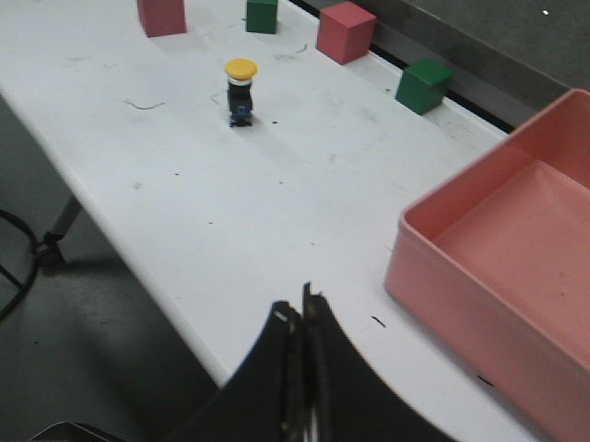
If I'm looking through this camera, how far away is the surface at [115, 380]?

108.3 centimeters from the camera.

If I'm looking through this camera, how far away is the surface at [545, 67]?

54.1 centimeters from the camera.

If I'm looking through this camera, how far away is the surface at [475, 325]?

35.6 centimeters from the camera.

